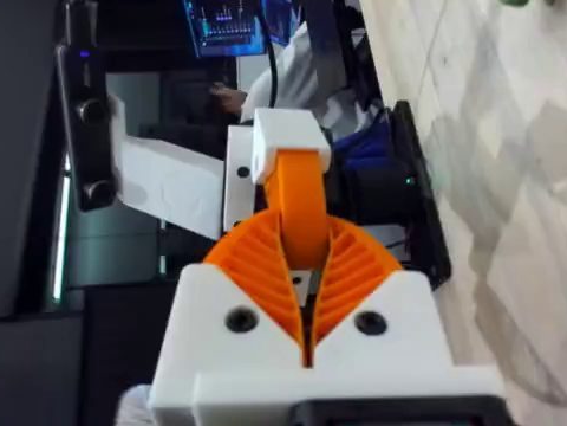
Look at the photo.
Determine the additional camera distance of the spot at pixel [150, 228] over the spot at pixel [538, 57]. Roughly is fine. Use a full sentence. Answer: The front-to-back separation from the spot at pixel [538, 57] back to the spot at pixel [150, 228] is 3.7 meters.
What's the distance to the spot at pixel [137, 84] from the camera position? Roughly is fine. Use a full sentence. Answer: The spot at pixel [137, 84] appears at a camera distance of 3.9 meters.
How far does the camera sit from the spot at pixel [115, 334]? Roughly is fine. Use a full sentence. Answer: The spot at pixel [115, 334] has a depth from the camera of 1.9 meters.
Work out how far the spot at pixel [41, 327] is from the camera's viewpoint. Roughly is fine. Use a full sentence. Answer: From the lens, the spot at pixel [41, 327] is about 2.2 meters away.
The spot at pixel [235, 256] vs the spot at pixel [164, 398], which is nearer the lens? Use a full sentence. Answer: Between the spot at pixel [164, 398] and the spot at pixel [235, 256], the nearer to the camera turns out to be the spot at pixel [164, 398].
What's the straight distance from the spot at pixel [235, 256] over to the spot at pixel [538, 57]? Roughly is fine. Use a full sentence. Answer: distance from the spot at pixel [235, 256] to the spot at pixel [538, 57] is roughly 0.2 meters
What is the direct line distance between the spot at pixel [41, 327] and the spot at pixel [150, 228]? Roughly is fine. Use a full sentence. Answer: The Euclidean distance from the spot at pixel [41, 327] to the spot at pixel [150, 228] measures 1.8 meters.
